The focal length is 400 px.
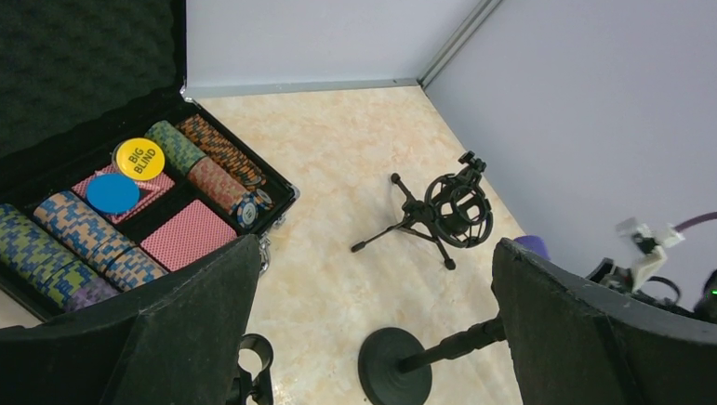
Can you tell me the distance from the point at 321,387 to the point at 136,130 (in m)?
0.378

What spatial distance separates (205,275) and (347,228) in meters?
0.519

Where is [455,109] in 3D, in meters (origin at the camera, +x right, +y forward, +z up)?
(0.245, 1.004, 0.236)

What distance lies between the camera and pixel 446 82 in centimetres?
100.4

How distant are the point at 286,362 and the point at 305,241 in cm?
16.7

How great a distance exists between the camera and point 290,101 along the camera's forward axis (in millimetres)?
711

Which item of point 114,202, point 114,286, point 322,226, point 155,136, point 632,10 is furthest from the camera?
point 632,10

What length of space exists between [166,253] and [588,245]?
0.818m

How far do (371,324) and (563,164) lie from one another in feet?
1.885

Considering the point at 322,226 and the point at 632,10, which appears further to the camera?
the point at 632,10

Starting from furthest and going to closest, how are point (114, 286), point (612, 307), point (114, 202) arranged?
point (114, 202), point (114, 286), point (612, 307)

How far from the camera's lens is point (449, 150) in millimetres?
893

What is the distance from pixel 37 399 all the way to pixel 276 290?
18.30 inches

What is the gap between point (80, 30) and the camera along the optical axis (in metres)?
0.390

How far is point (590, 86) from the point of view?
2.541 ft

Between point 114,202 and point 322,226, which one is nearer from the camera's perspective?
point 114,202

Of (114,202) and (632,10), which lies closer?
(114,202)

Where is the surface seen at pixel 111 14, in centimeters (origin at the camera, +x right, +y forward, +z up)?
(-25.0, 40.8, 19.1)

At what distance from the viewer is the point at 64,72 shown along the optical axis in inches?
15.77

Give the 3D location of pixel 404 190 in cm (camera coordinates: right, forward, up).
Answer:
(8.1, 69.9, 2.0)

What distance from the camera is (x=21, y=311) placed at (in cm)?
37.2

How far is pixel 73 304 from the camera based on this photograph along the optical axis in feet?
1.188

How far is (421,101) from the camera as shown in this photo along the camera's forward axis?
3.103ft
